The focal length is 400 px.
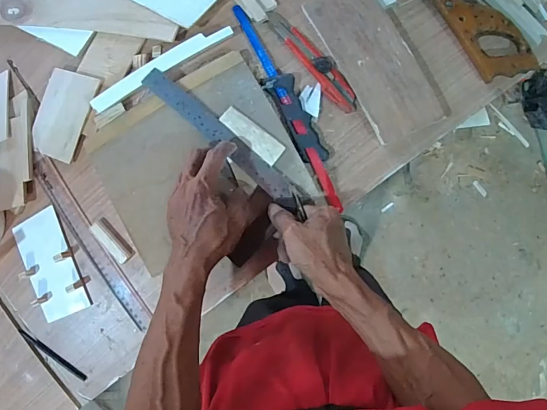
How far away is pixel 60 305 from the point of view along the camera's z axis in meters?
0.513

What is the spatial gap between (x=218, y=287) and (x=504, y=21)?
0.561m

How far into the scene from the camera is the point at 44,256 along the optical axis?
515 millimetres

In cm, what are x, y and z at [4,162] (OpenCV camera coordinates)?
(-39.6, -8.3, 50.2)

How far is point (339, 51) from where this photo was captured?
1.584 ft

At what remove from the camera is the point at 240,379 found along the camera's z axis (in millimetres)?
432

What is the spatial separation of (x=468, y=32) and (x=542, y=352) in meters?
1.420

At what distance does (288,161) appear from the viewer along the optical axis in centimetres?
48.4

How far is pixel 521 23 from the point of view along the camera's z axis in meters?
0.471

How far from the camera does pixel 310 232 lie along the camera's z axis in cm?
41.3

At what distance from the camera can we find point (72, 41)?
501 mm

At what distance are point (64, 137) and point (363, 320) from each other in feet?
1.484

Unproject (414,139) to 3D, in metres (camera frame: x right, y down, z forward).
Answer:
(0.178, -0.089, 0.484)

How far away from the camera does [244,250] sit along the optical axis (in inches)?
18.51

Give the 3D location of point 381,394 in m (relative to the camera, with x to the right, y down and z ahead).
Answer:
(0.112, 0.188, 0.363)
